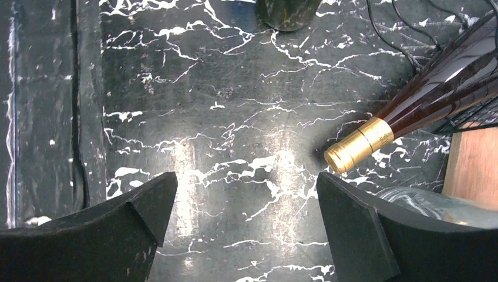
Relative to my gripper, is the wooden board at pixel (471, 179) on the left or the right? -> right
Which one's nearer to the gripper jaws — the amber bottle at pixel (455, 82) or the gold cap at pixel (372, 136)? -> the gold cap
Robot self-check: advance 10 centimetres in gripper direction; still short of the wooden board at pixel (471, 179)? (Y/N) -> N
